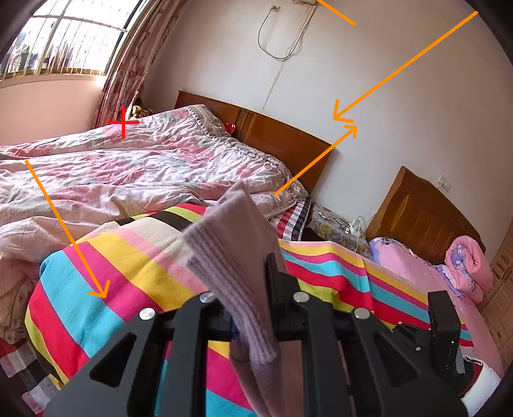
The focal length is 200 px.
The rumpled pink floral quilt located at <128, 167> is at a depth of 0.76 m.
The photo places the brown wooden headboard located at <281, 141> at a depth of 1.53 m.
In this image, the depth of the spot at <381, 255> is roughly 1.18 m.
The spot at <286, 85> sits 1.41 m from the camera.
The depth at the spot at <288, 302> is 0.08 m.
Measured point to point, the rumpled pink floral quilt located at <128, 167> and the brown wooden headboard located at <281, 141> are 1.17 m apart.
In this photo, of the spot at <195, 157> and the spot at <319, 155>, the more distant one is the spot at <319, 155>.
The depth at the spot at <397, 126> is 1.25 m.
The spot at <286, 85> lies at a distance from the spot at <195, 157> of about 0.97 m.
